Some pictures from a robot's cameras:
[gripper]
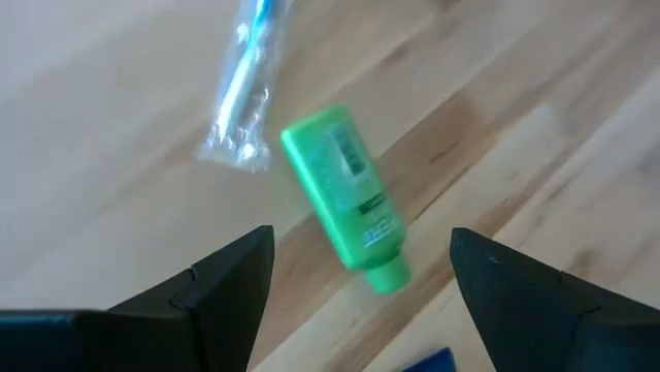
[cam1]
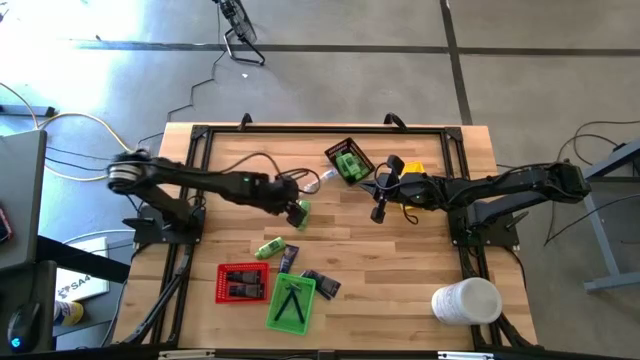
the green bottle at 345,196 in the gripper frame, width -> roughly 1.5 in
